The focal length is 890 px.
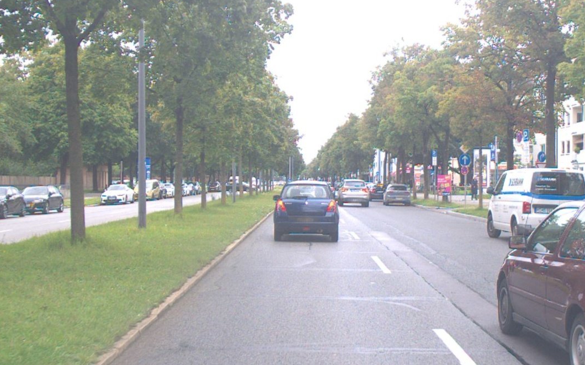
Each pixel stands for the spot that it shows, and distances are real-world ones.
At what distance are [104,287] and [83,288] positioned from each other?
0.90 ft

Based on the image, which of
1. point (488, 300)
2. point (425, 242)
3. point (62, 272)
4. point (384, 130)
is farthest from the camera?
point (384, 130)

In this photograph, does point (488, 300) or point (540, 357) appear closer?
point (540, 357)

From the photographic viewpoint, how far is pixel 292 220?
21.9 meters

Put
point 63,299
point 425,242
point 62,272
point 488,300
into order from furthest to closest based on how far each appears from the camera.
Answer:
point 425,242
point 62,272
point 488,300
point 63,299

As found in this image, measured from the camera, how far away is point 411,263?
1700 centimetres

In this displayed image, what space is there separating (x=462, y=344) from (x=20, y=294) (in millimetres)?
5225

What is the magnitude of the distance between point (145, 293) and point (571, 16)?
51.0 feet

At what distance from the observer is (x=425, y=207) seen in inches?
2220

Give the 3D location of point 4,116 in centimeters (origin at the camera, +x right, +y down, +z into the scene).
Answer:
(-2377, -518, 7464)

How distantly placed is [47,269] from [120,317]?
505cm

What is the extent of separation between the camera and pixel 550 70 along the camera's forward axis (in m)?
29.7

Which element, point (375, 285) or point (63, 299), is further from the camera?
point (375, 285)

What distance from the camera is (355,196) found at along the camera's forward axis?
5499 centimetres

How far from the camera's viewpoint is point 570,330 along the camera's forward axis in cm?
709

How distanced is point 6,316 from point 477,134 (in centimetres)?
3660

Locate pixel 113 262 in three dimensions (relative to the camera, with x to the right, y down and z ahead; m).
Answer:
(-2.80, 1.20, 14.18)

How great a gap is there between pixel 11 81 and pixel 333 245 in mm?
64988

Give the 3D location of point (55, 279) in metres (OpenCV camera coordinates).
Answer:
(-3.10, 1.21, 11.84)

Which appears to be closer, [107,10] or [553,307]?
[553,307]

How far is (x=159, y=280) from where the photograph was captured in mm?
11632

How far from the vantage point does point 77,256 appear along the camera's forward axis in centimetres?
1495

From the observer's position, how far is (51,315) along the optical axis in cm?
867
